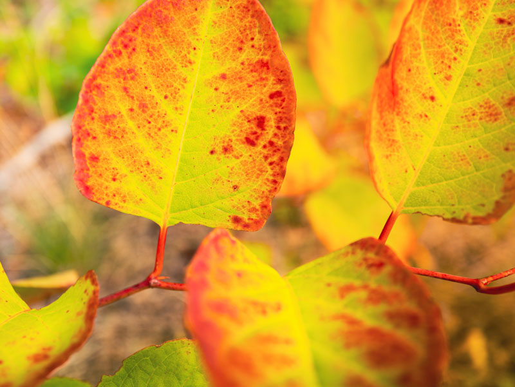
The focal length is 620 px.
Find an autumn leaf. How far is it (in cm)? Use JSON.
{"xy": [355, 214], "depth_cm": 29.4}
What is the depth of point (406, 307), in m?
0.141
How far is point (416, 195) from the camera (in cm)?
17.1
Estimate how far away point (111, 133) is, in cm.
16.3
